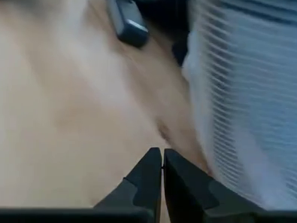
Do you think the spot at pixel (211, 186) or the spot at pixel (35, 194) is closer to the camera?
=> the spot at pixel (211, 186)
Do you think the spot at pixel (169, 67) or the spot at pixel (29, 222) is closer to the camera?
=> the spot at pixel (29, 222)
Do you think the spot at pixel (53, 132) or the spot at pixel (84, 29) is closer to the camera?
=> the spot at pixel (53, 132)
